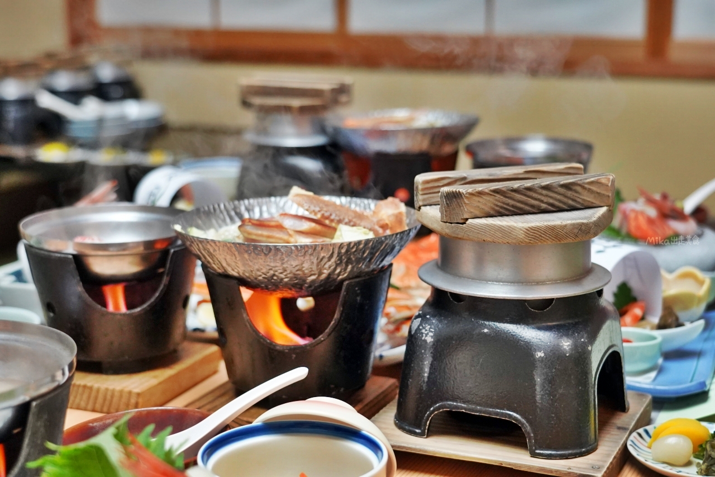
the wooden lid @ (x=523, y=226) depth (from camera) - 87.1 centimetres
the foil hot pot @ (x=281, y=285) depth (from camera) - 94.0 centimetres
the aluminum foil pot @ (x=289, y=258) depth (from camera) - 91.3 centimetres
the wooden trivet @ (x=357, y=400) depth (from camera) - 98.9 centimetres
the small metal pot @ (x=117, y=236) depth (from camera) - 111.8 centimetres
pixel (x=106, y=263) depth (from camera) - 101.4 centimetres
more remote of pixel (x=429, y=142) and pixel (x=452, y=383) - pixel (x=429, y=142)
true distance the small metal pot @ (x=117, y=236) to pixel (x=429, y=142) - 40.3 centimetres
